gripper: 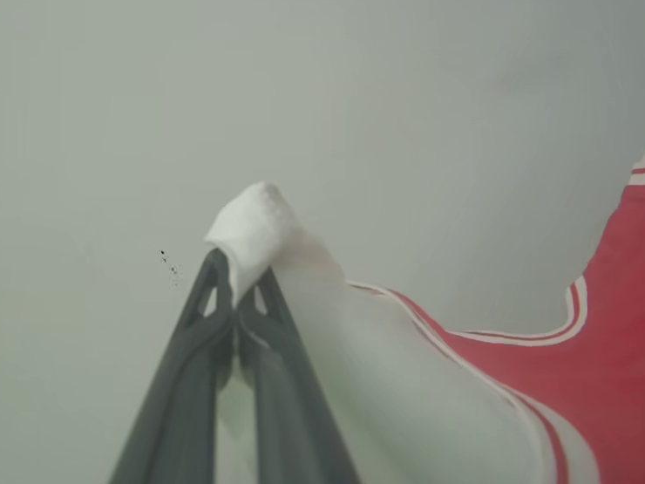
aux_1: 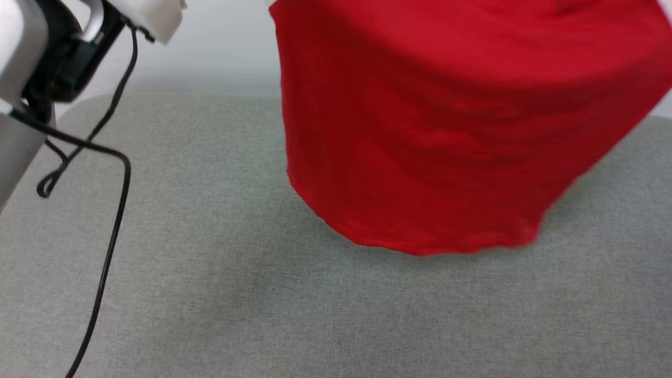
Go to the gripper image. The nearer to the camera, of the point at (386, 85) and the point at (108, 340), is the point at (108, 340).
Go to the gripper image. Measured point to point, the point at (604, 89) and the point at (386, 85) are forty centimetres apart.
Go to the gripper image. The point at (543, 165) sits seventy-four centimetres from the camera.
